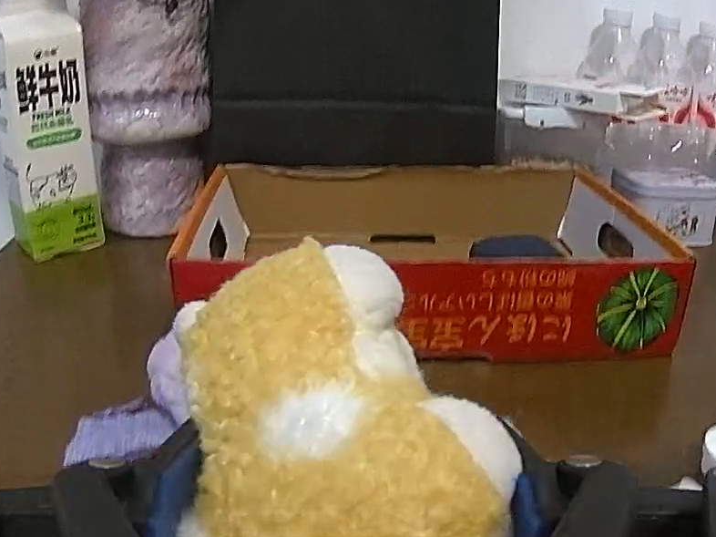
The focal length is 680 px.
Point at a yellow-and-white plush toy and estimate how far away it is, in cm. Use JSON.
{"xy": [342, 450], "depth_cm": 10.9}
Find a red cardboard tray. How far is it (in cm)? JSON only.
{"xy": [542, 309], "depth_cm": 40.1}
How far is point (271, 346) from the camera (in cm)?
13.3
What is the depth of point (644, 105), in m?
0.58
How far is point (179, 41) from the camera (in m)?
0.56
